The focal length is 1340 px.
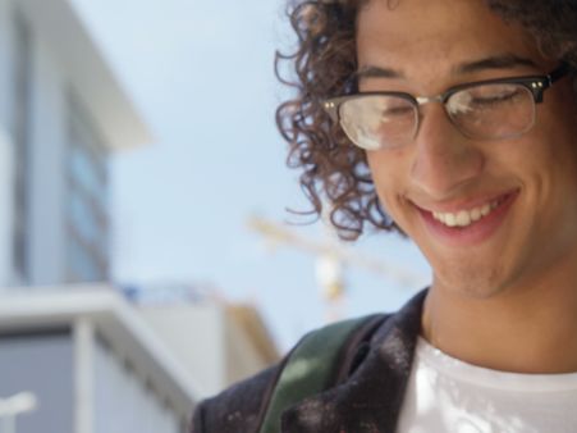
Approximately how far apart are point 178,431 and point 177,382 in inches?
210

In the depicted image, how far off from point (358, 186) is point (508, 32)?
1.48 feet

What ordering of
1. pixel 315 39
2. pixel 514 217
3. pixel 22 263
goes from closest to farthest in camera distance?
1. pixel 514 217
2. pixel 315 39
3. pixel 22 263

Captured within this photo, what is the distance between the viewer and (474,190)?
1.72m

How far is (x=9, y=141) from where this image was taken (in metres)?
43.5

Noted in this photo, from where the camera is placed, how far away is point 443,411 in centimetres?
180

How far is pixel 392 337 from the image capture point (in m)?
1.91

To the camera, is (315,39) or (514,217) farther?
(315,39)

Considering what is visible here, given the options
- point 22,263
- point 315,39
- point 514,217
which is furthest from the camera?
point 22,263

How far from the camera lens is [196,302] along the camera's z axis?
41.9 m

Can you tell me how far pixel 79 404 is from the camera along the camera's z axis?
34.1 m

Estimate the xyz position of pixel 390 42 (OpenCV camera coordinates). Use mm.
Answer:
(139, -235, 1814)

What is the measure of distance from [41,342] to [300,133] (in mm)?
34698

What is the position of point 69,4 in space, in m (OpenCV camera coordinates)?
(-7.46, -7.22, 45.47)

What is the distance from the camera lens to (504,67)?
5.76 ft

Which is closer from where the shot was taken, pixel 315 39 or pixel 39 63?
pixel 315 39

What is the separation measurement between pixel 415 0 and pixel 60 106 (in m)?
47.4

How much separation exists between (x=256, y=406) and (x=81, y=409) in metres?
32.8

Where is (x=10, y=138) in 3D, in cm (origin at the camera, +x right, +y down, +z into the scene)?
(-924, -258, 4436)

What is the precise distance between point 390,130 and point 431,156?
0.28ft

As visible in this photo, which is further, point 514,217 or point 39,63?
point 39,63

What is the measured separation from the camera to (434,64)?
1753 mm

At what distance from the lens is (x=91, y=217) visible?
51745 millimetres
